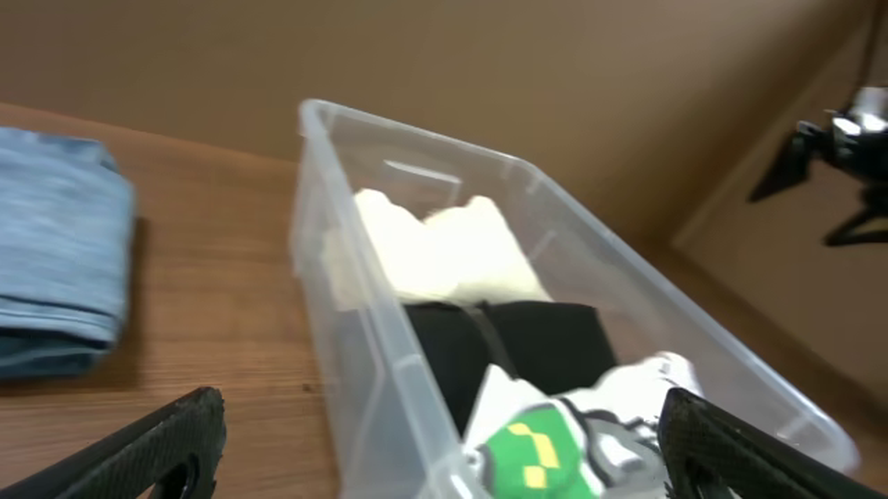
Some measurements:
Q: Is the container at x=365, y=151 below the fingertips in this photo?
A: no
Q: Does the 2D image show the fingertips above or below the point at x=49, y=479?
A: above
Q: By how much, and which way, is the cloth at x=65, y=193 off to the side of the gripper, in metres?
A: left: 0.259
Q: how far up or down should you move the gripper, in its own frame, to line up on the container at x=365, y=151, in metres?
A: down: 0.033
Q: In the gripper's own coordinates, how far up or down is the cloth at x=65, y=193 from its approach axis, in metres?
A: down: 0.027
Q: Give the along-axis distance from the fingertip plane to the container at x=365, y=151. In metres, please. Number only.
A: 0.359
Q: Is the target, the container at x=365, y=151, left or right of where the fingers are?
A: left
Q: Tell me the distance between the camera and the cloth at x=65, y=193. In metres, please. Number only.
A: 0.304
